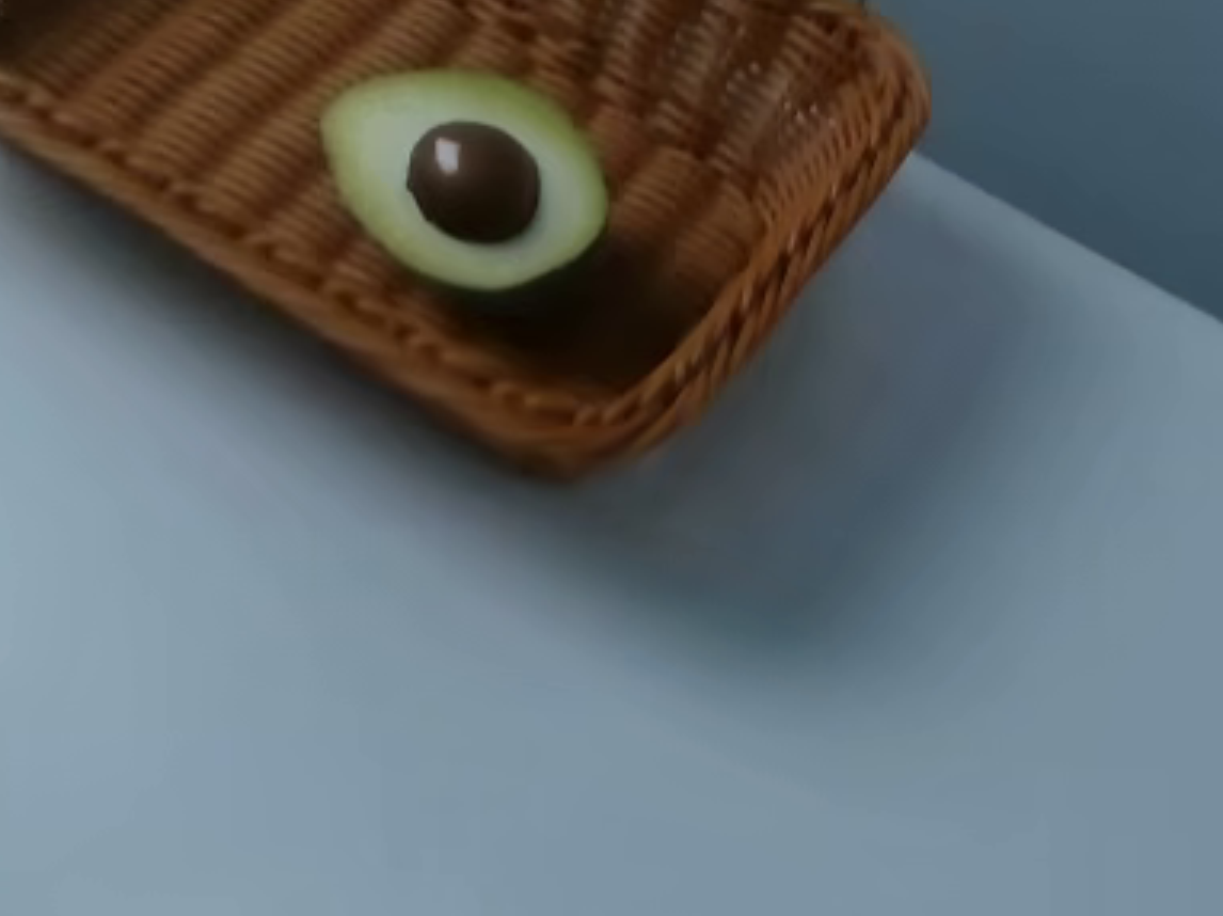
**Question:** To move the avocado seen at column 465, row 171 onto the spot where the basket seen at column 158, row 56 is, which way and how far in camera left/right, up/down and forward/back?
[A] left 0.099 metres, up 0.052 metres, forward 0.068 metres [B] right 0.099 metres, down 0.052 metres, forward 0.068 metres [C] left 0.099 metres, down 0.052 metres, forward 0.068 metres [D] right 0.099 metres, up 0.052 metres, forward 0.068 metres
**Answer:** A

**Question:** Is the avocado narrow enough for fingers limited to a 0.1 metres opening?
[A] Yes [B] No
**Answer:** A

